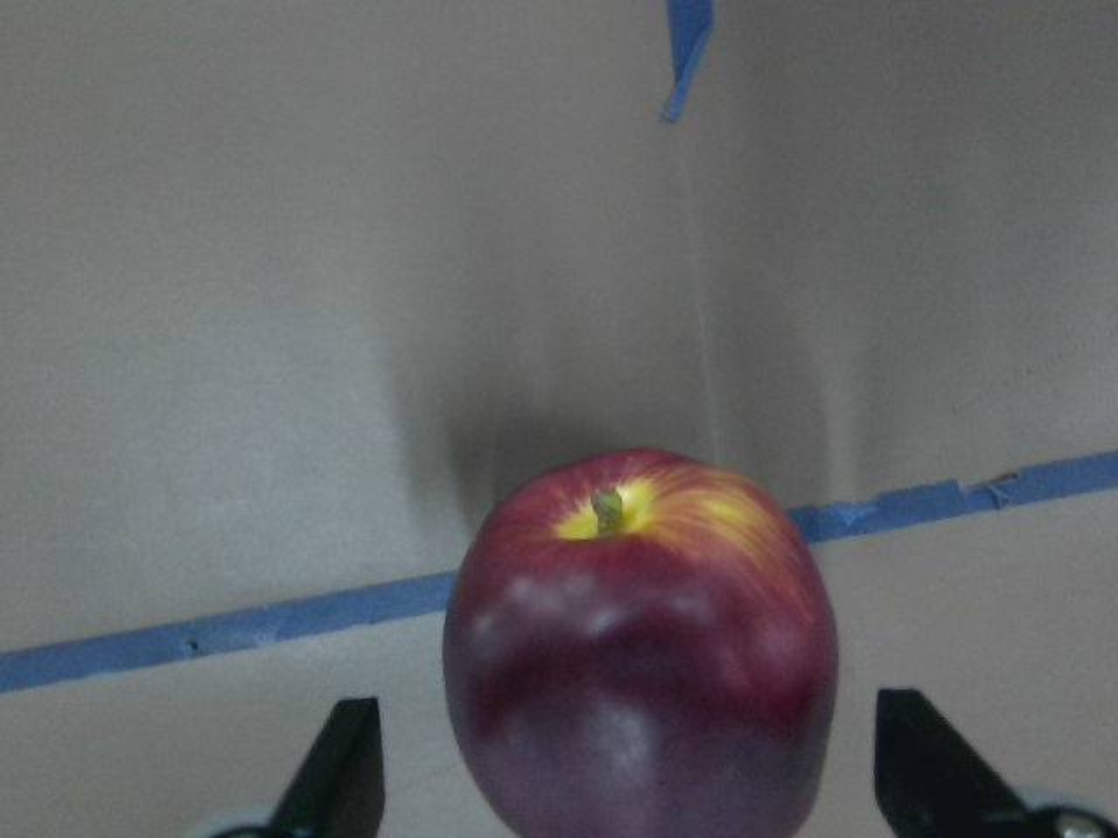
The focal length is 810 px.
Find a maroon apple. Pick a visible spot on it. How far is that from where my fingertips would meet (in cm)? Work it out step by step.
Where the fingertips would meet: pixel (622, 711), depth ~ 16.0 cm
Maroon apple: pixel (641, 645), depth ~ 13.2 cm
Forward = object depth - fingertip depth = 13.2 - 16.0 = -2.8 cm
Right of the fingertips ~ 0.1 cm
Down from the fingertips ~ -2.1 cm
Distance = sqrt(forward**2 + right**2 + down**2) = sqrt((-2.8)**2 + 0.1**2 + (-2.1)**2) = 3.5 cm
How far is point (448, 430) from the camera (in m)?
0.19
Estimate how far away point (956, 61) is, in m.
0.18
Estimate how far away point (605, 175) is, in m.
0.18
